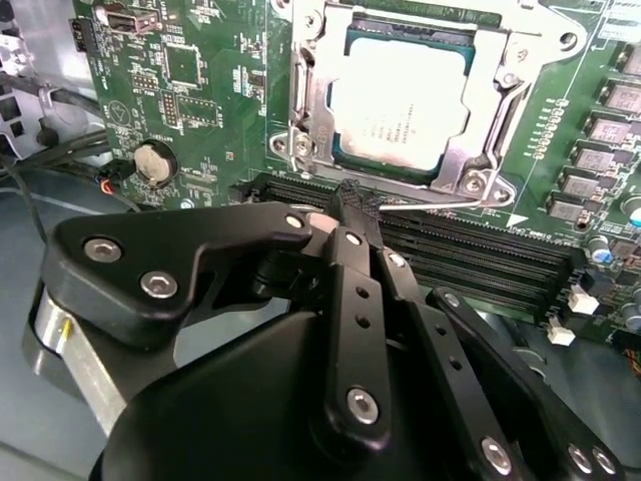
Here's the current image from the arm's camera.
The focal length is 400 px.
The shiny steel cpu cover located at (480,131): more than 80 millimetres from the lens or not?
Yep
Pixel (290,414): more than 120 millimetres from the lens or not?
Nope
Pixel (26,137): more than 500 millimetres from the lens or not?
Nope
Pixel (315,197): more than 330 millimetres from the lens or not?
Nope
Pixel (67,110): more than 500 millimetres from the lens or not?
Nope
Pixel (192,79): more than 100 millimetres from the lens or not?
Yep
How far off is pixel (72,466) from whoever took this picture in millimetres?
~127 millimetres
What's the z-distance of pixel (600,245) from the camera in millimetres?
~150 millimetres
